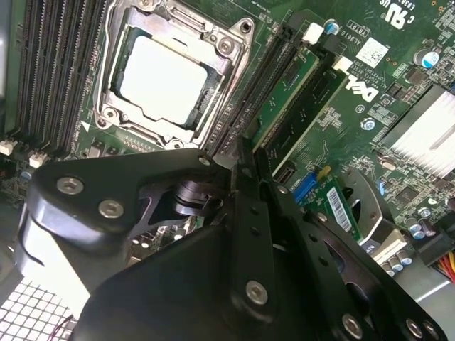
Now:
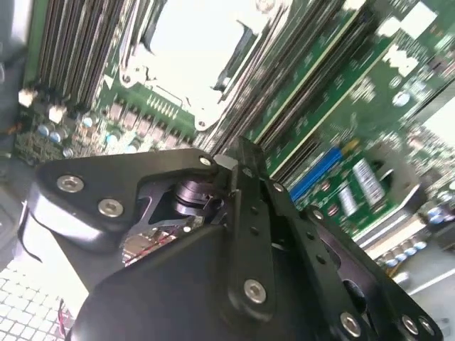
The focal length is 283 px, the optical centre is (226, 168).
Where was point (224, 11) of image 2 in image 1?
[186, 57]
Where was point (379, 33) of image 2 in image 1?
[335, 67]
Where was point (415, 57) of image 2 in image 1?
[374, 87]
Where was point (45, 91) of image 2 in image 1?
[25, 140]
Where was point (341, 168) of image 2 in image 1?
[316, 195]
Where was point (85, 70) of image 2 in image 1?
[62, 118]
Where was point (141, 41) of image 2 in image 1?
[111, 88]
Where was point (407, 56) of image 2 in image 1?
[367, 86]
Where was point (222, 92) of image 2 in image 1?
[194, 130]
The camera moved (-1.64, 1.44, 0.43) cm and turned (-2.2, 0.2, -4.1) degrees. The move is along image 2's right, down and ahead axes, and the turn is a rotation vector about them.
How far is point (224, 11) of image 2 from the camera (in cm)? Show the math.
Same point in image 1: (186, 57)
Lens distortion: small
Without the rotation = (186, 57) rotated by (2.2, -0.2, 4.1) degrees = (193, 42)
Disparity in x = 193 - 224 = -31 px
Pixels from centre = 193 - 226 = -33 px
Depth = (focal length * move right - pixels from centre * move ahead) / disparity = (283 * (-1.64) - (-33) * 0.43) / (-31) = (-464.12 - (-14.19)) / (-31) = -449.93 / (-31) = 14.5 cm
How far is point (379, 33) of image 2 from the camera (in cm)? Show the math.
Same point in image 1: (335, 67)
Lens distortion: small
Without the rotation = (335, 67) rotated by (2.2, -0.2, 4.1) degrees = (343, 63)
Disparity in x = 343 - 379 = -36 px
Pixels from centre = 343 - 226 = 117 px
Depth = (focal length * move right - pixels from centre * move ahead) / disparity = (283 * (-1.64) - 117 * 0.43) / (-36) = (-464.12 - 50.31) / (-36) = -514.43 / (-36) = 14.3 cm
